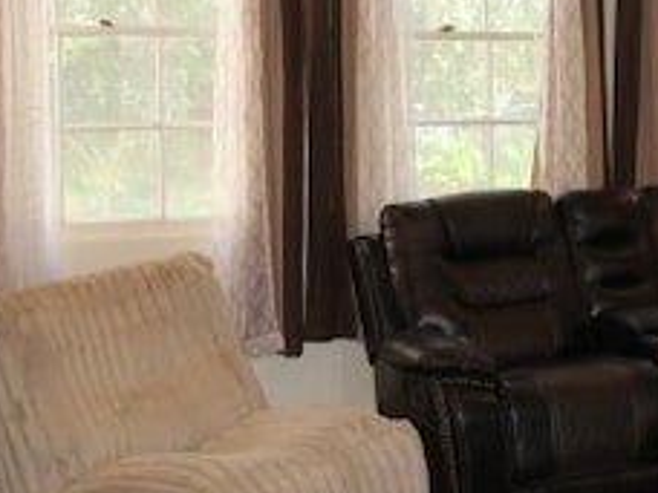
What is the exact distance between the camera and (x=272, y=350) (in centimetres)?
529

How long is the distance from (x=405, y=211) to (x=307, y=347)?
74 centimetres

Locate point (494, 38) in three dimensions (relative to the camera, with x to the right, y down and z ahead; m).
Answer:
(0.64, -0.81, 5.54)

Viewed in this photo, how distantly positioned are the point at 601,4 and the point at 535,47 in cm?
31

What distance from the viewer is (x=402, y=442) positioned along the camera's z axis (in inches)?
157

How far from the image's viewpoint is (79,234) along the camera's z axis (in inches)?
204

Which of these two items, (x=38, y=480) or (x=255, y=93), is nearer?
(x=38, y=480)

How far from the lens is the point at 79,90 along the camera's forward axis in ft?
16.9

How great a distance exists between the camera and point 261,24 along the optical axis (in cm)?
512

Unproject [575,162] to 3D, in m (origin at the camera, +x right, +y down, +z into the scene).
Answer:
(0.96, -0.33, 5.57)

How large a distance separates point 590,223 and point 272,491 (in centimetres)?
209

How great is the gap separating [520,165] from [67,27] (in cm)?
178

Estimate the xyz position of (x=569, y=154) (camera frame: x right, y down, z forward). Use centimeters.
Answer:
(94, -36, 556)

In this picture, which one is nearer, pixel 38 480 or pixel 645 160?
pixel 38 480

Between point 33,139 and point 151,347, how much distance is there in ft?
4.06

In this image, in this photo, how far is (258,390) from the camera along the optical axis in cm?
438

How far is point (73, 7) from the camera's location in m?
5.10

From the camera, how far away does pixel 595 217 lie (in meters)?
5.25

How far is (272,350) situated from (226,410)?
1.12 meters

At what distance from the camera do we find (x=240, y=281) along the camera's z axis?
5.22 metres
